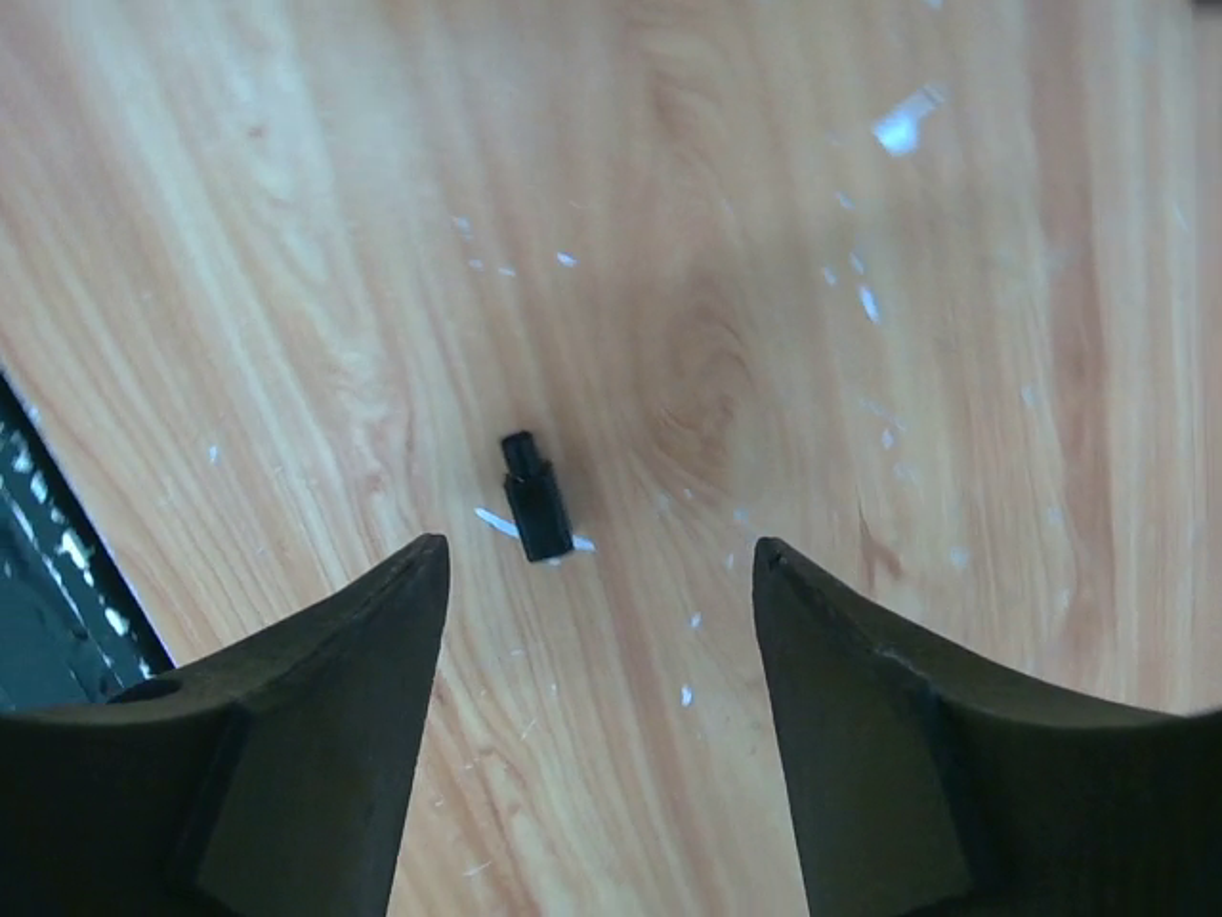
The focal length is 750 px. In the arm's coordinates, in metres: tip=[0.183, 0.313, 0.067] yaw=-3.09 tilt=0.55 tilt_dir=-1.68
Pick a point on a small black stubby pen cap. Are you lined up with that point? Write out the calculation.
Small black stubby pen cap: pixel (537, 505)
Where the gripper would land: (562, 465)
Error right in the image ≈ -0.006 m
Error up in the image ≈ -0.009 m
Image right, in the arm's axes = (cos(yaw), sin(yaw)) = (cos(-3.09), sin(-3.09)) = (-0.999, -0.052)
Image up, in the arm's axes = (-sin(yaw), cos(yaw)) = (0.052, -0.999)
Move = error right × image right + error up × image up = -0.006 × (-0.999, -0.052) + (-0.009) × (0.052, -0.999) = (0.006, 0.009) m
Target = tip + move = (0.183, 0.313) + (0.006, 0.009) = (0.189, 0.322) m
Length of the move = √(0.006² + 0.009²) = 0.011 m
Lined up (within 0.02 m)? 0.011 < 0.02, so yes
